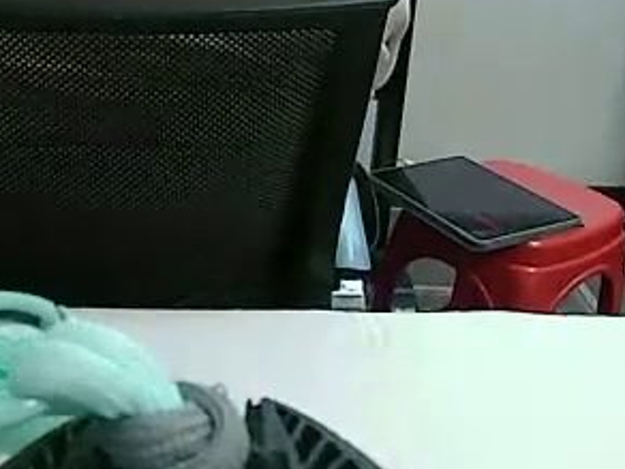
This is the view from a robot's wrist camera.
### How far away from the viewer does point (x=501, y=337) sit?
Approx. 520mm

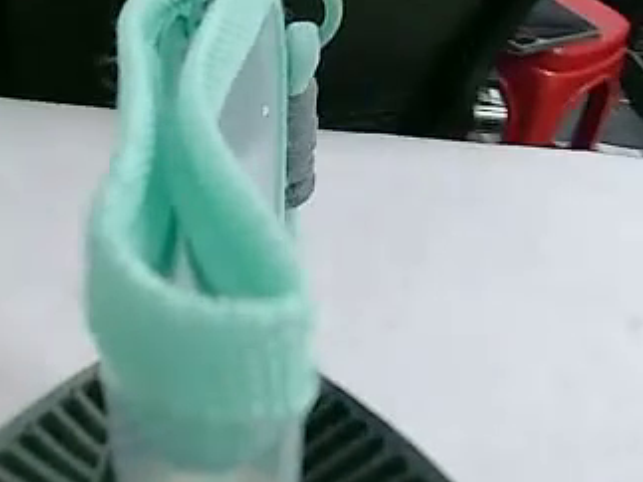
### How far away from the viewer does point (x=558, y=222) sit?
Approx. 445mm

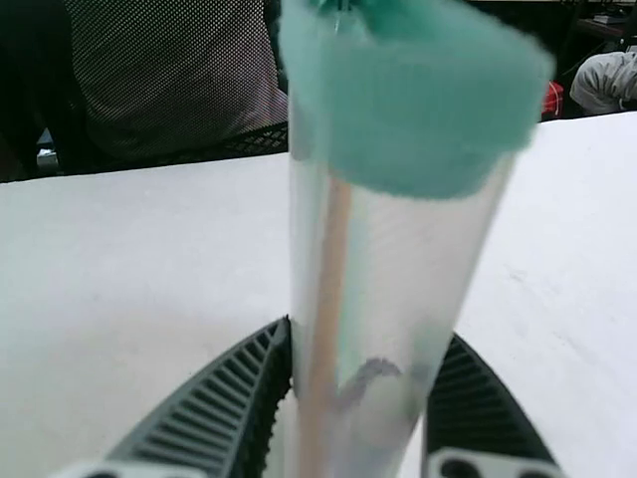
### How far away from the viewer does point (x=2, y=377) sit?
Approx. 264mm

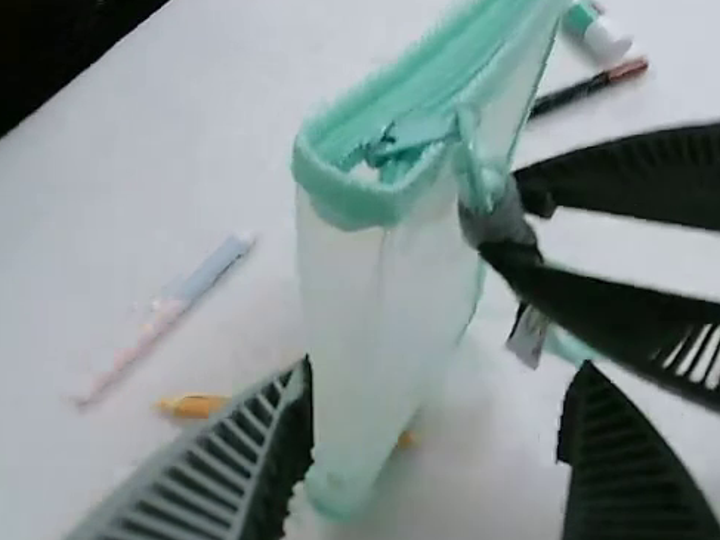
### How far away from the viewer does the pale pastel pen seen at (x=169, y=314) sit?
Approx. 400mm

